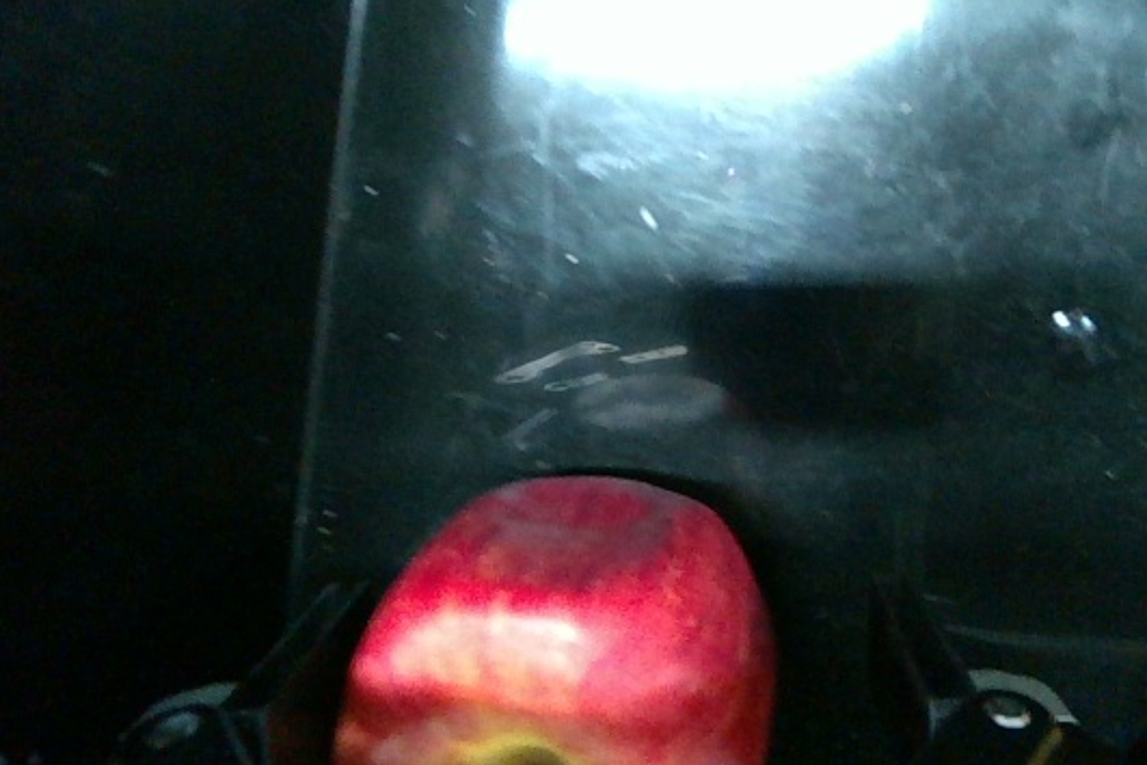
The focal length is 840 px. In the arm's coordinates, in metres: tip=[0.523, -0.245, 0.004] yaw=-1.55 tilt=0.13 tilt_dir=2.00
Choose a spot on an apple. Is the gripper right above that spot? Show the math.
Apple: at (571, 640)
Going straight down, the gripper lands at: (628, 598)
Gap right in the image ≈ 0.001 m
Gap up in the image ≈ 0.020 m (measured parallel to the ground, though from here the point appears below the landing spot)
Image right, in the arm's axes = (cos(yaw), sin(yaw)) = (cos(-1.55), sin(-1.55)) = (0.021, -1.000)
Image up, in the arm's axes = (-sin(yaw), cos(yaw)) = (1.000, 0.021)
Move = gap right · image right + gap up · image up = 0.001 · (0.021, -1.000) + 0.020 · (1.000, 0.021) = (0.020, -0.001) m
Goal = tip + move = (0.523, -0.245) + (0.020, -0.001) = (0.543, -0.246) m
Length of the move = √(0.020² + (-0.001)²) = 0.02002 m
Lined up (within 0.02 m)? 0.02002 ≥ 0.02, so no
